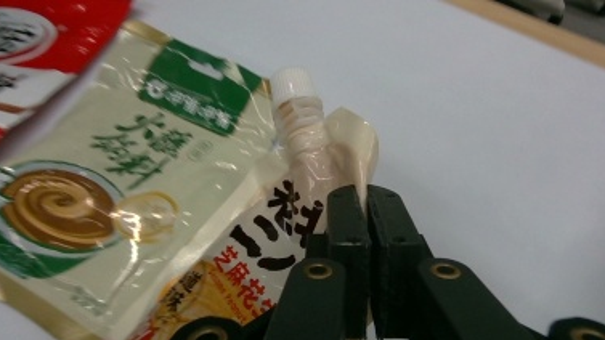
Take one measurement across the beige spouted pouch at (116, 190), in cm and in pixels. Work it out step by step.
Actual size ≈ 17.2 cm
Edge pixels: (10, 303), (234, 65)
Size in pixels = √((234 − 10)² + (303 − 65)²) = 327 px
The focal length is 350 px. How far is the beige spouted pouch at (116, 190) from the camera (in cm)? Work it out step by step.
Depth = focal length × actual size / size in pixels = 350 × 17.2 / 327 = 18.4 cm
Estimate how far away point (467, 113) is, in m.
0.253
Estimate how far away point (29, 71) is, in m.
0.229
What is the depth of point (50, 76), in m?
0.229
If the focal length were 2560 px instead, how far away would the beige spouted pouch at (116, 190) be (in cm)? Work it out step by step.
Depth = focal length × actual size / size in pixels = 2560 × 17.2 / 327 = 134.7 cm
